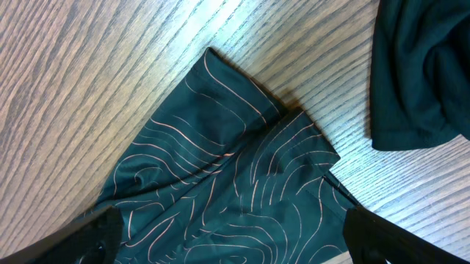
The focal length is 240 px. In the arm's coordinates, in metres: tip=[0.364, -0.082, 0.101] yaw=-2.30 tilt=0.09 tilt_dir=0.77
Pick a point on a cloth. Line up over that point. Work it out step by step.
Cloth: at (420, 78)
Spot straight below the gripper: (244, 123)
Error right in the image ≈ 0.111 m
Error up in the image ≈ 0.041 m
Image right, in the arm's axes = (cos(yaw), sin(yaw)) = (cos(-2.30), sin(-2.30)) = (-0.666, -0.746)
Image up, in the arm's axes = (-sin(yaw), cos(yaw)) = (0.746, -0.666)
Move = error right × image right + error up × image up = 0.111 × (-0.666, -0.746) + 0.041 × (0.746, -0.666) = (-0.043, -0.110) m
New position = tip + move = (0.364, -0.082) + (-0.043, -0.110) = (0.321, -0.192) m
Length of the move = √((-0.043)² + (-0.110)²) = 0.118 m
Lined up already (within 0.02 m)? 0.118 ≥ 0.02, so no
